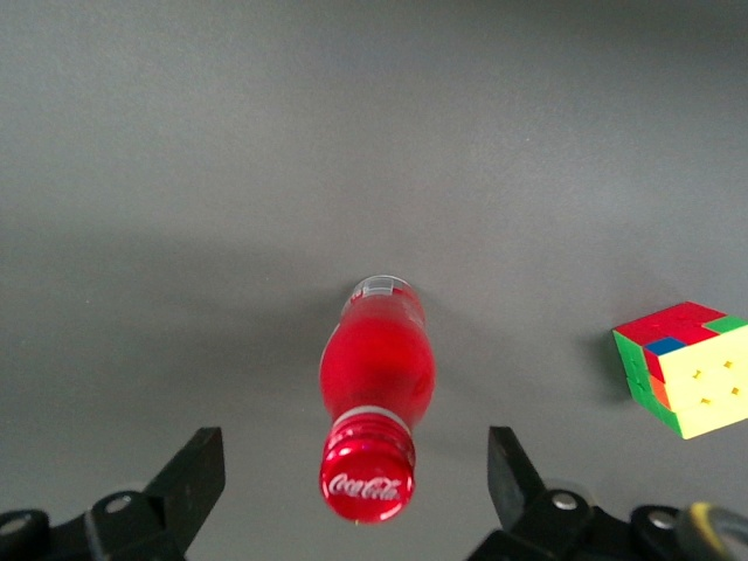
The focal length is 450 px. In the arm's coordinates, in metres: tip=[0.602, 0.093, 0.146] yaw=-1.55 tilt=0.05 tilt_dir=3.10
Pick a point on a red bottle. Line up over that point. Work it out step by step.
Red bottle: pixel (378, 371)
Spot straight below the gripper: (351, 435)
Offset right in the picture ≈ 0.009 m
Offset up in the picture ≈ 0.016 m
Picture right, in the arm's axes = (cos(yaw), sin(yaw)) = (cos(-1.55), sin(-1.55)) = (0.021, -1.000)
Picture up, in the arm's axes = (-sin(yaw), cos(yaw)) = (1.000, 0.021)
Move = offset right × picture right + offset up × picture up = 0.009 × (0.021, -1.000) + 0.016 × (1.000, 0.021) = (0.016, -0.009) m
New position = tip + move = (0.602, 0.093) + (0.016, -0.009) = (0.618, 0.084) m
Length of the move = √(0.016² + (-0.009)²) = 0.018 m
Already lined up (within 0.02 m)? 0.018 < 0.02, so yes
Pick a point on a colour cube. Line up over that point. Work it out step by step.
Colour cube: pixel (684, 353)
Spot straight below the gripper: (351, 435)
Offset right in the picture ≈ 0.186 m
Offset up in the picture ≈ -0.012 m (as if seen from straight overhead; perspective puts the point's pixel above the landing spot)
Picture right, in the arm's axes = (cos(yaw), sin(yaw)) = (cos(-1.55), sin(-1.55)) = (0.021, -1.000)
Picture up, in the arm's axes = (-sin(yaw), cos(yaw)) = (1.000, 0.021)
Move = offset right × picture right + offset up × picture up = 0.186 × (0.021, -1.000) + (-0.012) × (1.000, 0.021) = (-0.008, -0.186) m
New position = tip + move = (0.602, 0.093) + (-0.008, -0.186) = (0.594, -0.093) m
Length of the move = √((-0.008)² + (-0.186)²) = 0.186 m
Already lined up (within 0.02 m)? 0.186 ≥ 0.02, so no
